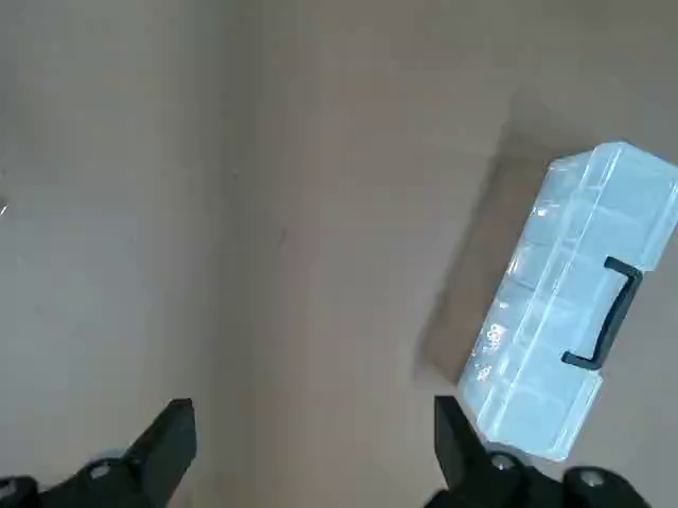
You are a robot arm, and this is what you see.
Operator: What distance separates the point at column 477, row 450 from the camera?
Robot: ~10.6cm.
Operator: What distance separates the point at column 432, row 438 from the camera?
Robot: ~58.6cm.
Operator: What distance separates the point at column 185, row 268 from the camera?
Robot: ~53.7cm.
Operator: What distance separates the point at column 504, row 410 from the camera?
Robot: ~48.3cm.
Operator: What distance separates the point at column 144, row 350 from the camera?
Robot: ~54.8cm.
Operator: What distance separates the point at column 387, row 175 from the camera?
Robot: ~53.5cm.
